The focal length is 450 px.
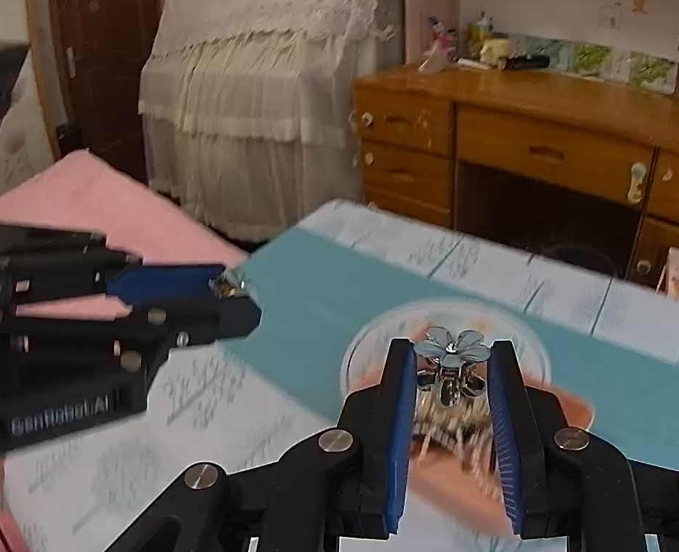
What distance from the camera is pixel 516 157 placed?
3.110ft

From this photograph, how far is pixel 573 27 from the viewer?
3.638 feet

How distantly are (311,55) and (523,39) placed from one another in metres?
0.715

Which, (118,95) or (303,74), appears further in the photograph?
(118,95)

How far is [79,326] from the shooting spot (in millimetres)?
100

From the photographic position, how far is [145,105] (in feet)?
7.100

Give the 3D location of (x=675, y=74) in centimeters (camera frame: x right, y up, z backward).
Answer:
(97.5, 61.2, -94.0)

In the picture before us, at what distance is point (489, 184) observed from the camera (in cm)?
118.8

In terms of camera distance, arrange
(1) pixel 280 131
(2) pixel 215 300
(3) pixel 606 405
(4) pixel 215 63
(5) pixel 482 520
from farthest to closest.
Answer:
(4) pixel 215 63 > (1) pixel 280 131 > (3) pixel 606 405 > (5) pixel 482 520 > (2) pixel 215 300

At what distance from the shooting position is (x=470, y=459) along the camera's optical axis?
325 millimetres

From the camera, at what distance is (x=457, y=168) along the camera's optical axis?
3.597 ft

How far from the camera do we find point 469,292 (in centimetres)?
49.8

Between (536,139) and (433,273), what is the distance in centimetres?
56.3

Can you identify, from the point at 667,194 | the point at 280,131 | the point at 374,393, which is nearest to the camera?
the point at 374,393

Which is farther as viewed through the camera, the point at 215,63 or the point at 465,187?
the point at 215,63

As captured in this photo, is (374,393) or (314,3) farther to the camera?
(314,3)

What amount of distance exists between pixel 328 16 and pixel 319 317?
1.100m

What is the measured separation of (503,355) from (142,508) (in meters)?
0.366

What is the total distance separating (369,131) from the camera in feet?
4.058

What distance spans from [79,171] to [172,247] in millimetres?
931

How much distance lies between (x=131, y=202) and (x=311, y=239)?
2.603 feet

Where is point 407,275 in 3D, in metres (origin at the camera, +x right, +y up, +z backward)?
(0.083, 0.001, -0.541)

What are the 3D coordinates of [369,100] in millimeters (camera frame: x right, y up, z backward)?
(69, 488, -1177)
